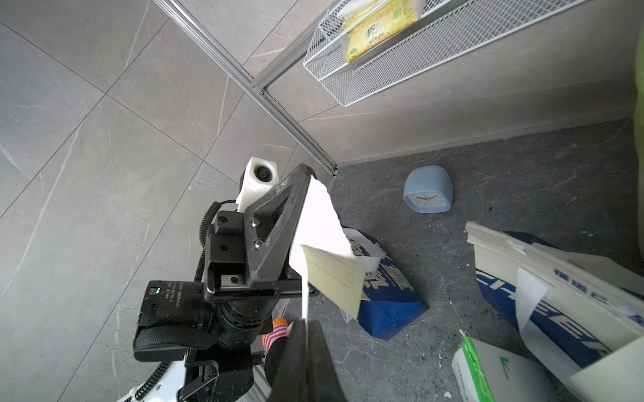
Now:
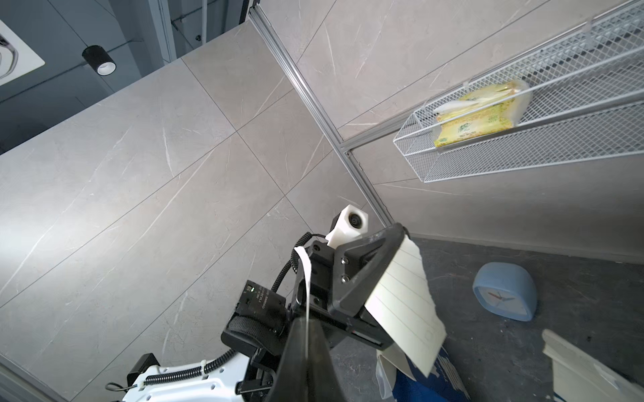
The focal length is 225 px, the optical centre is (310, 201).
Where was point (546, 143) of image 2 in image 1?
[448, 35]
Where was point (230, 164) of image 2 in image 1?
[115, 140]
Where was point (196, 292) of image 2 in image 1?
[130, 300]
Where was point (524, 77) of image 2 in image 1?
out of view
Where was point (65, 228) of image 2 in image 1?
out of view
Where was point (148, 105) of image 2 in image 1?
out of view
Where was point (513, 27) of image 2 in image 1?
out of view
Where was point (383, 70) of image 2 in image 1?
out of view
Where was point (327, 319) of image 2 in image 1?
moved
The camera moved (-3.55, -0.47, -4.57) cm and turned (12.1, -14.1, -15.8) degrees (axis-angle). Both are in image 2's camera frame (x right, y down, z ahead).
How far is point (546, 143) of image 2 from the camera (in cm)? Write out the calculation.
In image 1: (448, 35)
Lens distortion: small, but non-square pixels can throw off triangulation
Estimated depth ≈ 37.9 cm
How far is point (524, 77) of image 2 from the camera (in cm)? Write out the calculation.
In image 1: out of view, so can't triangulate
Estimated depth ≈ 36.9 cm
